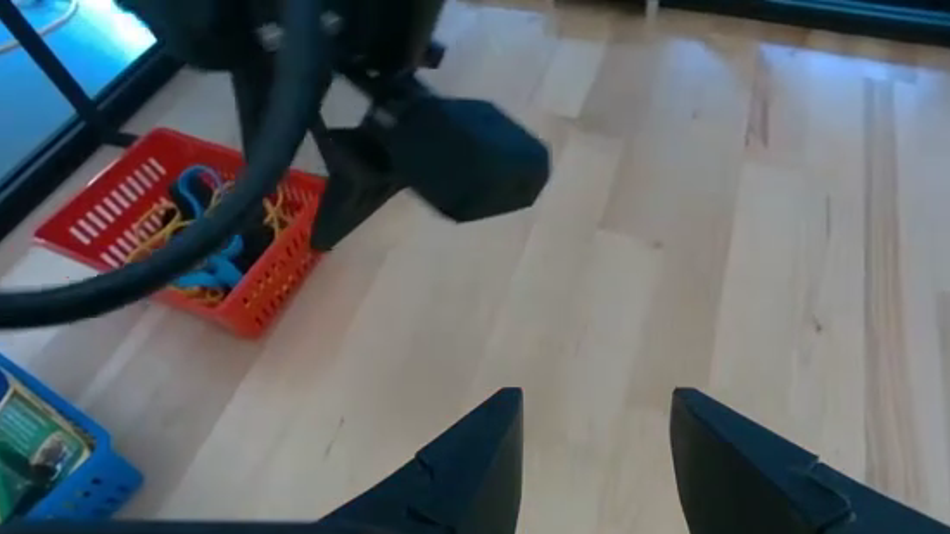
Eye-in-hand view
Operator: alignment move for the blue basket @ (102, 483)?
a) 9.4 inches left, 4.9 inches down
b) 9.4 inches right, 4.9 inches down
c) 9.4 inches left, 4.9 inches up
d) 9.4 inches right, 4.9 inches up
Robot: a
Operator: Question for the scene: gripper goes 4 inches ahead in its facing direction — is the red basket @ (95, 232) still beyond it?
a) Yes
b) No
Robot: a
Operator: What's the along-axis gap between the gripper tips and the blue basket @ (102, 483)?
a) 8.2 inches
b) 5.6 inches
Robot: b
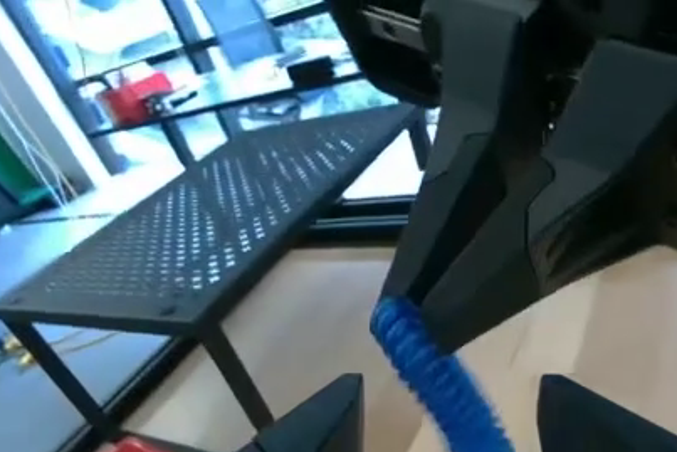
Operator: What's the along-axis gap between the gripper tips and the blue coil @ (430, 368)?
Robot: 0.3 inches
